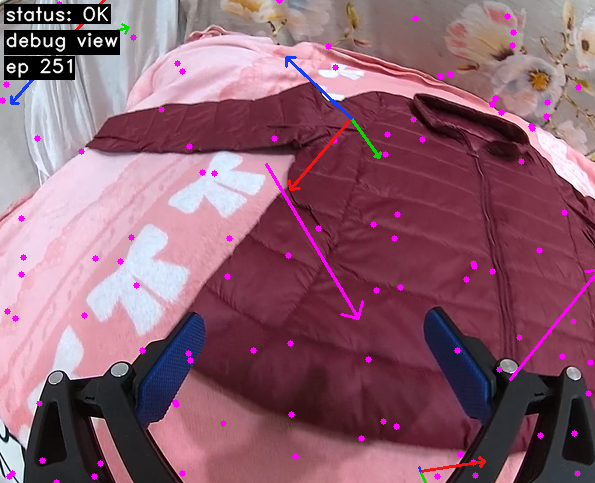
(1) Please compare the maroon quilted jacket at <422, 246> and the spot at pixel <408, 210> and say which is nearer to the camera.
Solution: the maroon quilted jacket at <422, 246>
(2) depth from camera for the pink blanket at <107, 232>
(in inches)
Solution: 10.1 inches
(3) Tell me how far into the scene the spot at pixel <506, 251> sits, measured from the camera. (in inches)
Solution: 8.8 inches
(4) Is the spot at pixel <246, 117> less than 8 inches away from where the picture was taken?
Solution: no
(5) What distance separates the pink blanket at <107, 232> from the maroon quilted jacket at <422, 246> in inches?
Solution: 13.3 inches
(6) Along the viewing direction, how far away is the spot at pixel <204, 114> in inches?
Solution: 16.0 inches
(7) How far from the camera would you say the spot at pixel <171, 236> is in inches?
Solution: 10.1 inches
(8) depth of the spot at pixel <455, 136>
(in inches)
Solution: 14.6 inches
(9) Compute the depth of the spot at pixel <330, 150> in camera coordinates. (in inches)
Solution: 13.0 inches
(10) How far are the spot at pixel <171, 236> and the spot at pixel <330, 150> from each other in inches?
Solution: 8.6 inches
